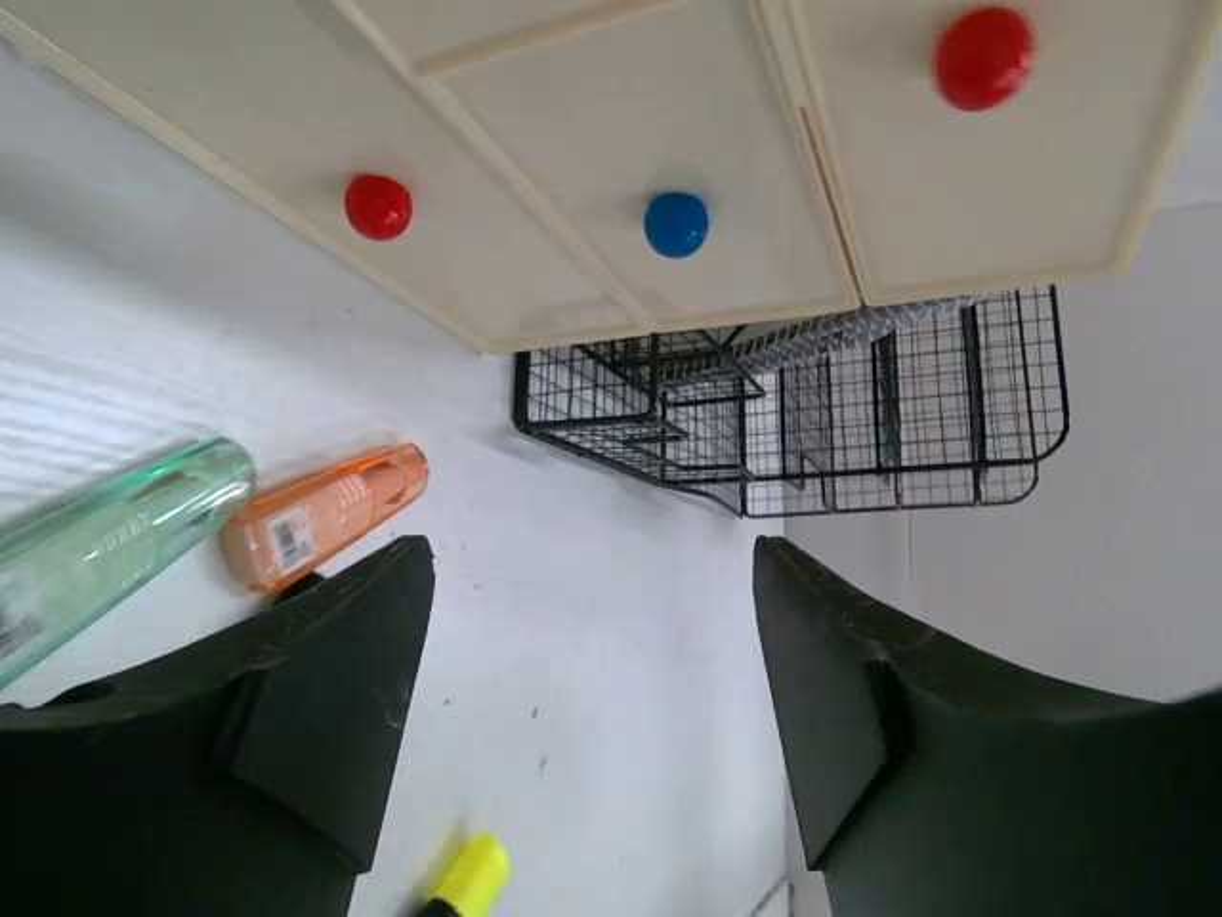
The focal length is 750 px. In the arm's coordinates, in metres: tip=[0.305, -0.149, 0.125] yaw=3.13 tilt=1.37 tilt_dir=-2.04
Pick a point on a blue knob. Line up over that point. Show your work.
Blue knob: pixel (676, 218)
Spot straight below the gripper: (185, 567)
Offset right in the picture: about 0.052 m
Offset up in the picture: about 0.099 m
Picture right, in the arm's axes = (cos(yaw), sin(yaw)) = (cos(3.13), sin(3.13)) = (-1.000, 0.012)
Picture up, in the arm's axes = (-sin(yaw), cos(yaw)) = (-0.012, -1.000)
Move = offset right * picture right + offset up * picture up = 0.052 * (-1.000, 0.012) + 0.099 * (-0.012, -1.000) = (-0.053, -0.098) m
Target = tip + move = (0.305, -0.149) + (-0.053, -0.098) = (0.252, -0.247) m
Distance to move = sqrt((-0.053)^2 + (-0.098)^2) = 0.111 m
Lined up before moving (within 0.02 m)? 0.111 >= 0.02, so no
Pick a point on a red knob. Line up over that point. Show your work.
Red knob: pixel (986, 52)
Spot straight below the gripper: (185, 567)
Offset right in the picture: about 0.015 m
Offset up in the picture: about 0.097 m
Picture right, in the arm's axes = (cos(yaw), sin(yaw)) = (cos(3.13), sin(3.13)) = (-1.000, 0.012)
Picture up, in the arm's axes = (-sin(yaw), cos(yaw)) = (-0.012, -1.000)
Move = offset right * picture right + offset up * picture up = 0.015 * (-1.000, 0.012) + 0.097 * (-0.012, -1.000) = (-0.016, -0.097) m
Target = tip + move = (0.305, -0.149) + (-0.016, -0.097) = (0.289, -0.246) m
Distance to move = sqrt((-0.016)^2 + (-0.097)^2) = 0.098 m
Lined up before moving (within 0.02 m)? 0.098 >= 0.02, so no
